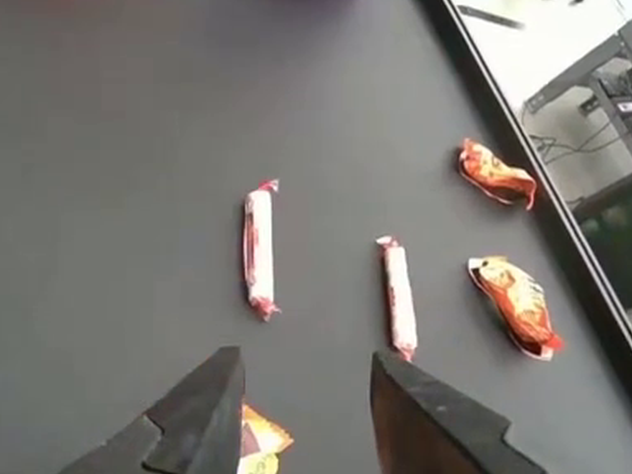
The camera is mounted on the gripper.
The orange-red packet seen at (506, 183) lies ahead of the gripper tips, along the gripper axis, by 32.1 centimeters.
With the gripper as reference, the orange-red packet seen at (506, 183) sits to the right.
